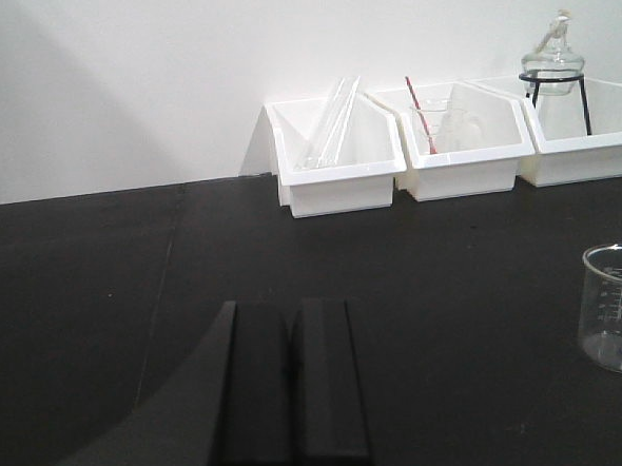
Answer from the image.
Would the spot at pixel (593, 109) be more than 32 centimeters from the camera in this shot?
yes

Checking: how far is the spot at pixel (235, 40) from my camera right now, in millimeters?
It's 748 millimeters away.

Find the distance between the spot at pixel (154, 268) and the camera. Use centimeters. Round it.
It's roughly 55 centimeters from the lens.

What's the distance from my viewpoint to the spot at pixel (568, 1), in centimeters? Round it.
That's 81 centimeters.

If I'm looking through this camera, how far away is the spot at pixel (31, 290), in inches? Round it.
Estimated at 21 inches.

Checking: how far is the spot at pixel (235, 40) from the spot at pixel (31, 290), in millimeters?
I'd say 443 millimeters.

